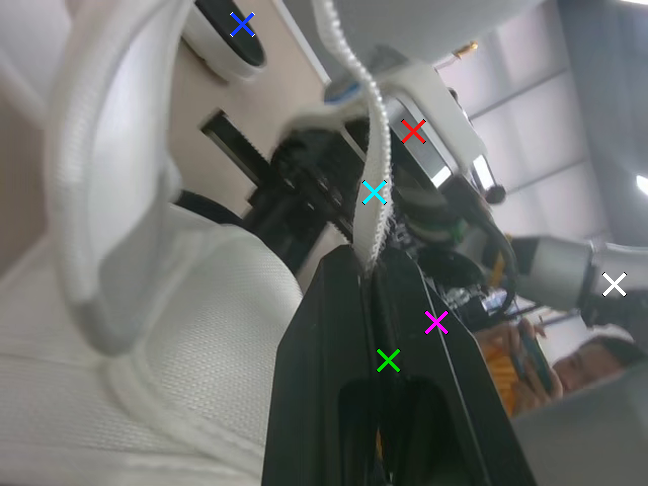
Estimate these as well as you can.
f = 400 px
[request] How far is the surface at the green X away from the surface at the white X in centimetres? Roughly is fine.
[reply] about 35 cm
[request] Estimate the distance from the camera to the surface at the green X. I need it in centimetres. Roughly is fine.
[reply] about 6 cm
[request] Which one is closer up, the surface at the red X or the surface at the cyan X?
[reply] the surface at the cyan X
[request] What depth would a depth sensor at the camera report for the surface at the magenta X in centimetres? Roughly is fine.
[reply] about 6 cm
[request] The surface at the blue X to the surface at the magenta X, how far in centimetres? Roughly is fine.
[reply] about 36 cm
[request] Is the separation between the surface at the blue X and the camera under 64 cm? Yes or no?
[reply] yes
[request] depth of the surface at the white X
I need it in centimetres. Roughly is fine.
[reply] about 32 cm
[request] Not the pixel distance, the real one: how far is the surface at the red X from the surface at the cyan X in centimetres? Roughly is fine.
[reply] about 7 cm
